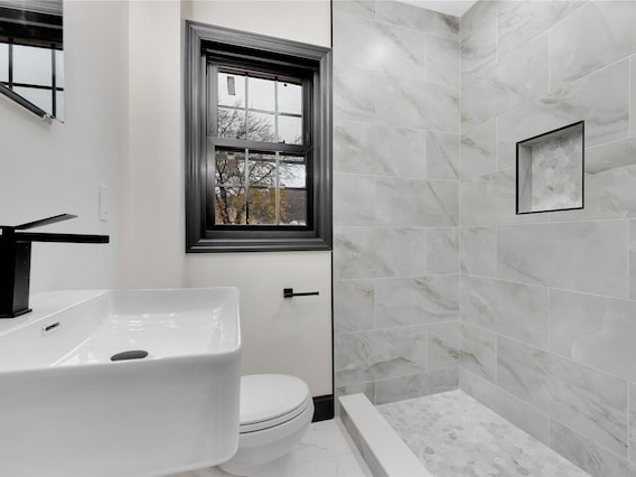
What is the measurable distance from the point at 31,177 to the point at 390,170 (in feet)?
5.65

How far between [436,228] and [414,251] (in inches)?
8.8

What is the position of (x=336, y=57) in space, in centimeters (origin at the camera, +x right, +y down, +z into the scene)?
(12, -110, 200)

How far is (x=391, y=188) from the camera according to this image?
82.0 inches

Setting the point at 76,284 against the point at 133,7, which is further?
the point at 133,7

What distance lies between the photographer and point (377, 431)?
64.2 inches

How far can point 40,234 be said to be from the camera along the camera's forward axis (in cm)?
66

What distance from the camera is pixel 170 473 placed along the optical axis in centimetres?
46

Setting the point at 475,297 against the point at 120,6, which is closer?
the point at 120,6

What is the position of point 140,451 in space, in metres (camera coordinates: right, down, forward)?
(-0.24, 0.29, 0.46)

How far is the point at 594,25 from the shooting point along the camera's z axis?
1405 millimetres

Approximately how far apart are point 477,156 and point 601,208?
83cm

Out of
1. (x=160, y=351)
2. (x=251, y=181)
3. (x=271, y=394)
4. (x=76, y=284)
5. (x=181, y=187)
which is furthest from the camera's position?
(x=251, y=181)

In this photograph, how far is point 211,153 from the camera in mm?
1941

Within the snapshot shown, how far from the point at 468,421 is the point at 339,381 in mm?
770

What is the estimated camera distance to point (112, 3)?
4.56 ft

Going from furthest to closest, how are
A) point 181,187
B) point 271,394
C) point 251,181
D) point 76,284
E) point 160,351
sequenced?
point 251,181 → point 181,187 → point 271,394 → point 76,284 → point 160,351

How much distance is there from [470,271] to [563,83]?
3.78ft

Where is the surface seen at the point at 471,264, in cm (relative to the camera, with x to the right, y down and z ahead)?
(102, 17, 213)

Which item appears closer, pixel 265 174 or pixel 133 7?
pixel 133 7

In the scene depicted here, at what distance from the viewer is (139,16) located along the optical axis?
1.59 m

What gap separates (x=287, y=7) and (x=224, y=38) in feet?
1.40

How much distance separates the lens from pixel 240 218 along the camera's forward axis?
201cm
